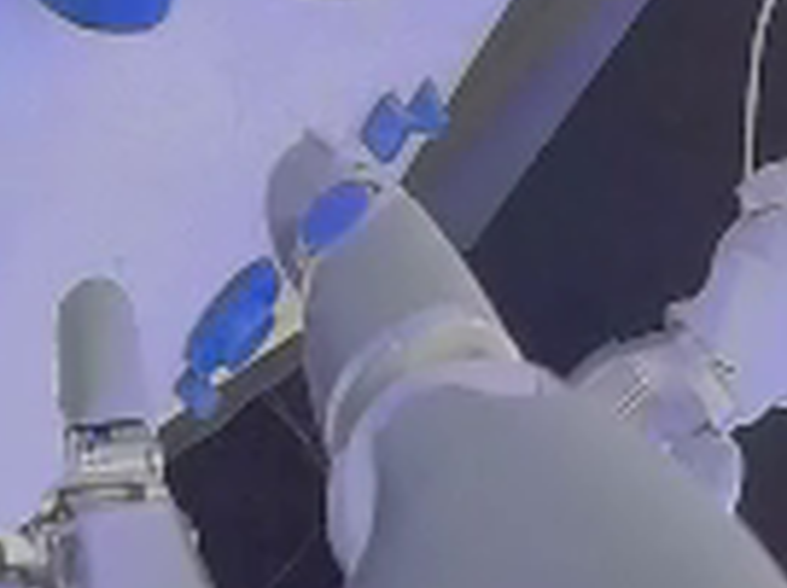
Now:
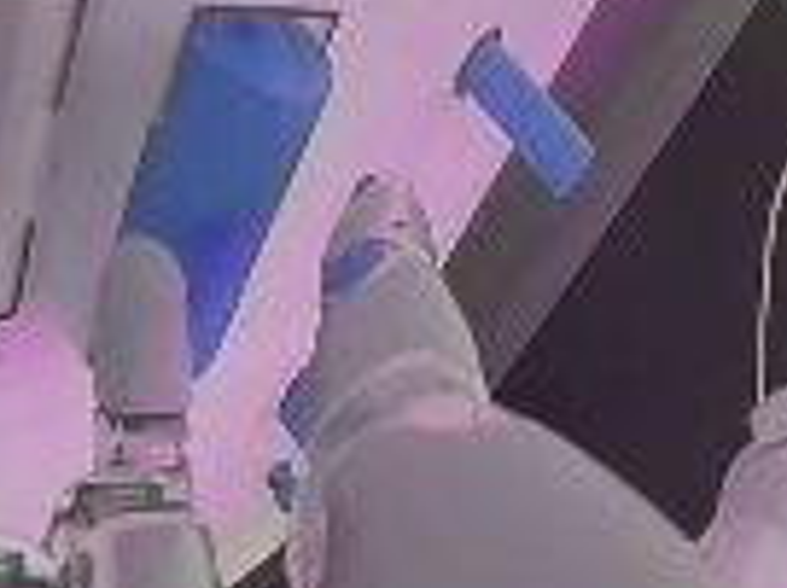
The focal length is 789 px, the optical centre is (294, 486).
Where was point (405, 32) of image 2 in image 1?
out of view
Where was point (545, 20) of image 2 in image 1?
out of view
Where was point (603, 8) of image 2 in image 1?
out of view
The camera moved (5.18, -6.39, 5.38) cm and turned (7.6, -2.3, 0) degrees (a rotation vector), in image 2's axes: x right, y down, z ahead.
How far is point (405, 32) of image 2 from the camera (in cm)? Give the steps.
Same point in image 1: out of view, so can't triangulate
Estimated depth ~ 19.5 cm
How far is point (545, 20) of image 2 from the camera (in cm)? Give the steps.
Same point in image 1: out of view, so can't triangulate
Estimated depth ~ 25.7 cm
